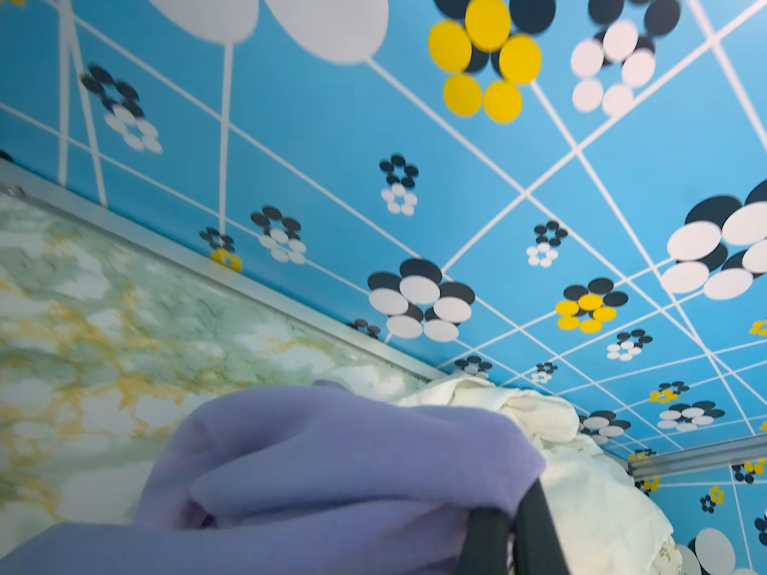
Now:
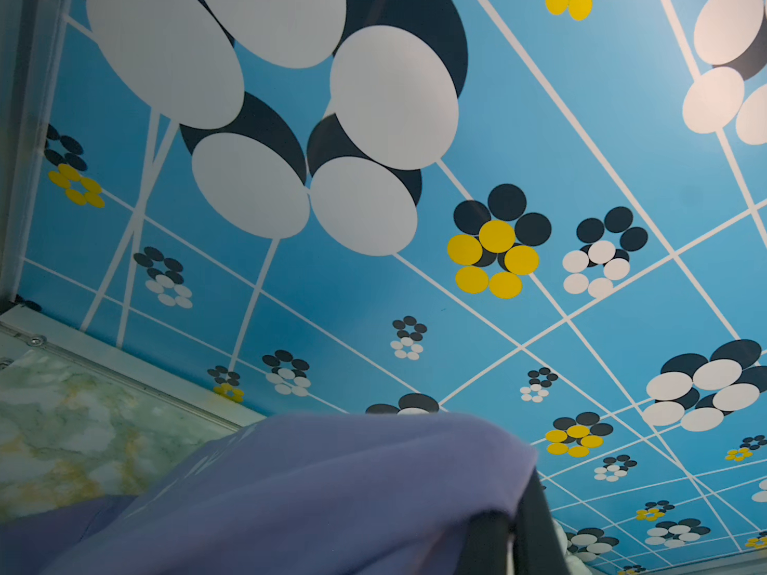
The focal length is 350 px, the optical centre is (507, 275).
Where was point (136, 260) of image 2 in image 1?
[85, 85]
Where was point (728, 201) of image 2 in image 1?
out of view
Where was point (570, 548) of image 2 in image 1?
[583, 431]
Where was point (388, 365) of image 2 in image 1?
[383, 223]
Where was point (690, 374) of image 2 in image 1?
[720, 224]
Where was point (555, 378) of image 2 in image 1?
[564, 235]
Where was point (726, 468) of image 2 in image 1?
[749, 343]
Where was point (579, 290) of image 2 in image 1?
[591, 105]
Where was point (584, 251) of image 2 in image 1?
[598, 40]
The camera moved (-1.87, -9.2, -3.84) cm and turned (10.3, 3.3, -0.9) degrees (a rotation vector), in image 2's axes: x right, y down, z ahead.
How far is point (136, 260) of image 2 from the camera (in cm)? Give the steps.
Same point in image 1: (85, 85)
Lens distortion: small, but non-square pixels can throw off triangulation
Depth ≈ 34.8 cm
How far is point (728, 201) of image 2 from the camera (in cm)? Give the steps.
Same point in image 1: out of view, so can't triangulate
Depth ≈ 29.4 cm
